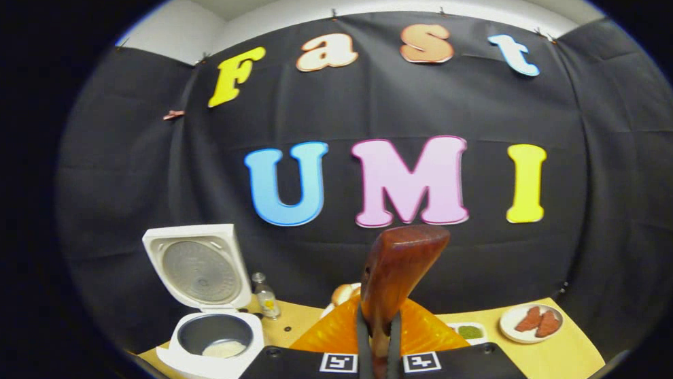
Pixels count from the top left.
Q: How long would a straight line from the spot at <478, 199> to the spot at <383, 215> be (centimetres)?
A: 30.4
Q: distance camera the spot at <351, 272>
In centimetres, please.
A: 65.7
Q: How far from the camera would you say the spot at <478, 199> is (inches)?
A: 21.5
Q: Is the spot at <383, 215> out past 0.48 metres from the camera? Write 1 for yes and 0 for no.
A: 1
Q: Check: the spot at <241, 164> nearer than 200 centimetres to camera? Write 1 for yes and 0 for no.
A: 1
